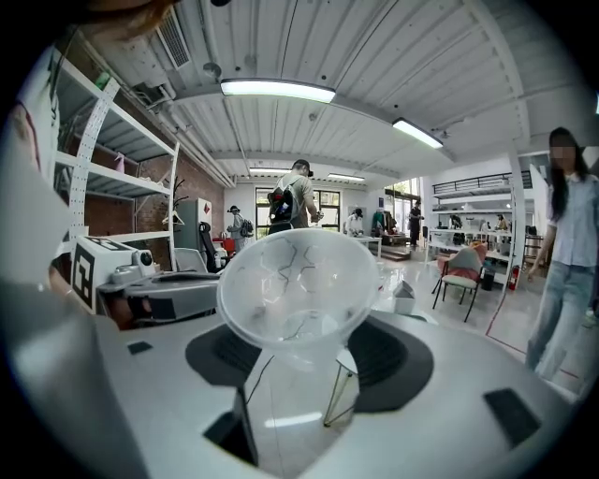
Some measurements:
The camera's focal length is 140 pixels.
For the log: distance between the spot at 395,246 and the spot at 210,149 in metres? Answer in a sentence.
They're about 6.66 m apart.
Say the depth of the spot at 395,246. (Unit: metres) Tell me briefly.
Maybe 4.96 m.
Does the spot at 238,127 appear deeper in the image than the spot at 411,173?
No.
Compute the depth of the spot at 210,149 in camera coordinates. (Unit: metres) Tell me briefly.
Maybe 2.60 m.
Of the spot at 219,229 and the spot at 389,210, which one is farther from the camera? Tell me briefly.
the spot at 389,210
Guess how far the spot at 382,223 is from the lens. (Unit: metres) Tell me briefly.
Somewhere near 5.49 m.
